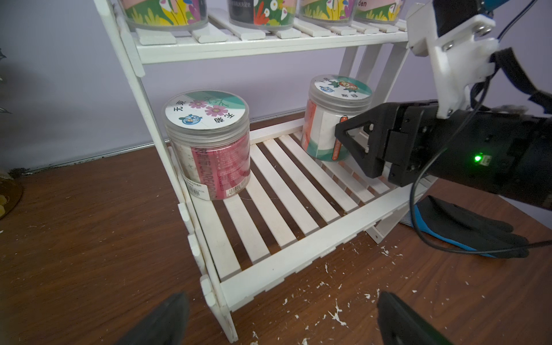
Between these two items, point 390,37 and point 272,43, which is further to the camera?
point 390,37

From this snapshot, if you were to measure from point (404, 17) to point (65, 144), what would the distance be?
67.1 cm

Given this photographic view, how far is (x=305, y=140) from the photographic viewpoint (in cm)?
29.9

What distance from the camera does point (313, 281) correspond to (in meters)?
0.305

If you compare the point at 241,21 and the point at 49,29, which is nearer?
the point at 241,21

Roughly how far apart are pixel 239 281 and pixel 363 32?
23.9 cm

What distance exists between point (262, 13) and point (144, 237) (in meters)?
0.350

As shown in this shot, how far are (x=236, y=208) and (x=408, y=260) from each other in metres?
0.320

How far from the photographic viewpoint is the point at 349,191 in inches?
10.68

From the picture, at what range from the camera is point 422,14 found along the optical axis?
16.3cm

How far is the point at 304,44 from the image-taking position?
0.523 feet

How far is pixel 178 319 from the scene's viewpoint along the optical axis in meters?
0.085

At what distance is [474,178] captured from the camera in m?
0.153

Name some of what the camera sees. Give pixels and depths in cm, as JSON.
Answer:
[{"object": "pink-labelled jar", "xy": [209, 143], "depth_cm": 17.7}, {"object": "shelf", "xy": [299, 248], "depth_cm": 18.5}]

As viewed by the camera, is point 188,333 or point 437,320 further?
point 437,320

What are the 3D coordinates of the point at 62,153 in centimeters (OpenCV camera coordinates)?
(-49.1, -7.5, 44.4)

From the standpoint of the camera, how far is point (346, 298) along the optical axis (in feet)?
0.963

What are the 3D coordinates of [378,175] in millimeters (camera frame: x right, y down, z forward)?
(108, -12, 206)
